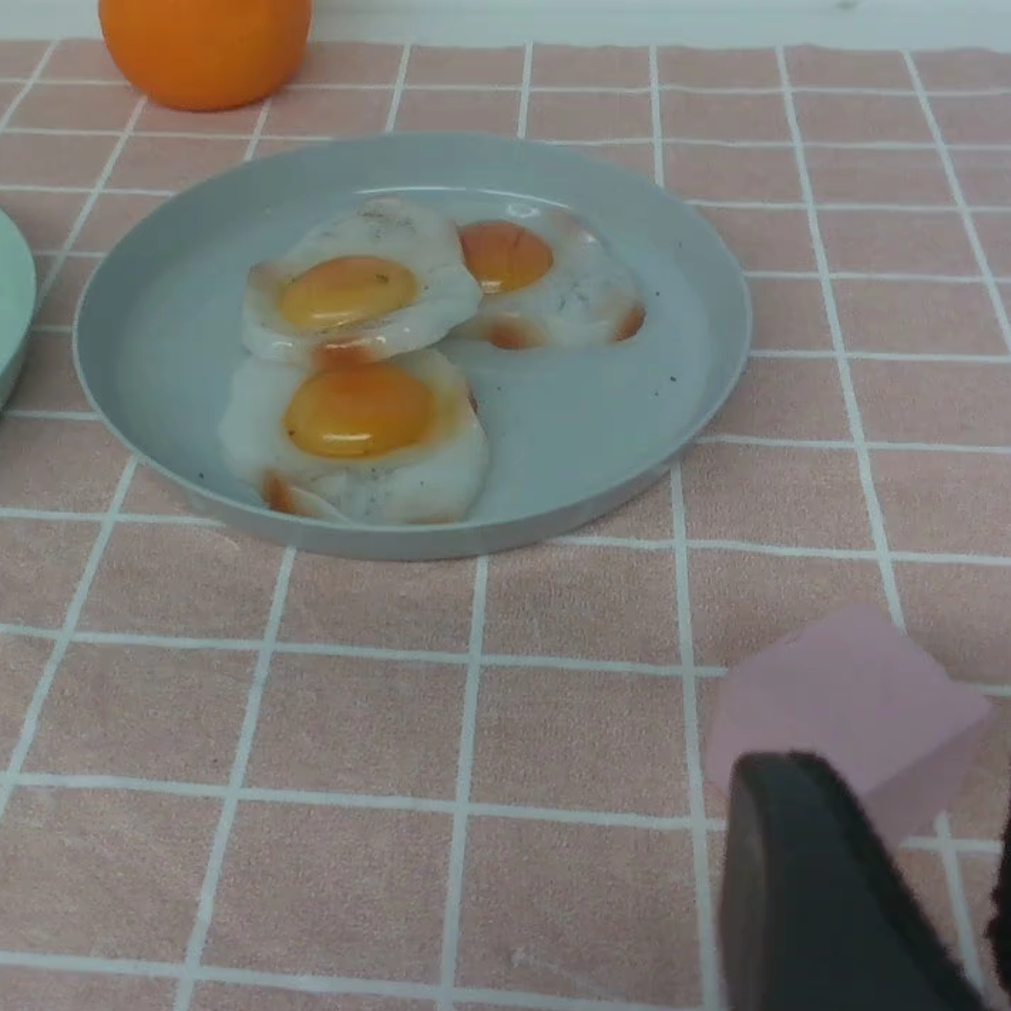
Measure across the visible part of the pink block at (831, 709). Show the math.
True size ≈ 4.6 cm
Opposite edges: (726, 677), (974, 754)
Apparent size = √((974 − 726)² + (754 − 677)²) = 260 px
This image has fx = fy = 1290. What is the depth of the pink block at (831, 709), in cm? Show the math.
Distance = focal length × true size / apparent size = 1290 × 4.6 / 260 = 22.8 cm
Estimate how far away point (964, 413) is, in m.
0.35
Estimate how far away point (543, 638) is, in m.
0.30
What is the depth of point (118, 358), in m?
0.37
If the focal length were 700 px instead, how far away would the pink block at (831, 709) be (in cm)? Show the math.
Distance = focal length × true size / apparent size = 700 × 4.6 / 260 = 12.4 cm
